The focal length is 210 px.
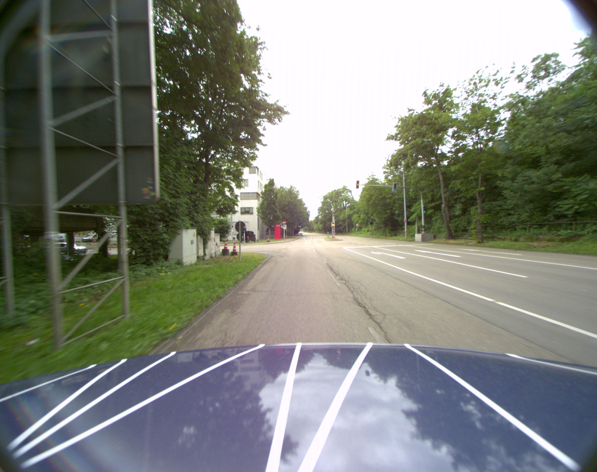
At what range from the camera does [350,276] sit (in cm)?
794

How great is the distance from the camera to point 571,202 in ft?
38.8

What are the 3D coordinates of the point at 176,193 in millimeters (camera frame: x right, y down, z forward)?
(-5465, -2007, 9281)

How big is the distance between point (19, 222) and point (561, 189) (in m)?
25.2

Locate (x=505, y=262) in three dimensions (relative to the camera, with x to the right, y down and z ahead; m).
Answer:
(9.40, 1.11, 9.57)

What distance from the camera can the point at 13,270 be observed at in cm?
685

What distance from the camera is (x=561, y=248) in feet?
38.3

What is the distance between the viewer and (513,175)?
560 inches

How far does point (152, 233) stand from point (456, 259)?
1432 centimetres

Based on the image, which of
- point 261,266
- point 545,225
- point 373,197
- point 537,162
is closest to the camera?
point 261,266

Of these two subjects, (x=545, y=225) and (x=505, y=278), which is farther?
(x=545, y=225)

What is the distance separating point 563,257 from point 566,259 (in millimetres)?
946

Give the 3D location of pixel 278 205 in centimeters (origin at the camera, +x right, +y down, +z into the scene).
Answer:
(-479, -743, 4719)

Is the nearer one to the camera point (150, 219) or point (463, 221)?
point (150, 219)

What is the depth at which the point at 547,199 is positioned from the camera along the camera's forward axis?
43.9 feet

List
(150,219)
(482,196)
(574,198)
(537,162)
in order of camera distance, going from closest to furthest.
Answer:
(150,219), (574,198), (537,162), (482,196)

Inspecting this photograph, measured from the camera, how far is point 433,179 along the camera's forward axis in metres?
22.3

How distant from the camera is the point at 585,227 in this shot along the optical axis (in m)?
11.8

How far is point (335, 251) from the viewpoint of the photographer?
1793 centimetres

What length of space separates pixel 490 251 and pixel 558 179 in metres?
5.06

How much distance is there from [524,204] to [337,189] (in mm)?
63970

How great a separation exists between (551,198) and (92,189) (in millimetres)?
21835

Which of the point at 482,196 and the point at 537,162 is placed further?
the point at 482,196
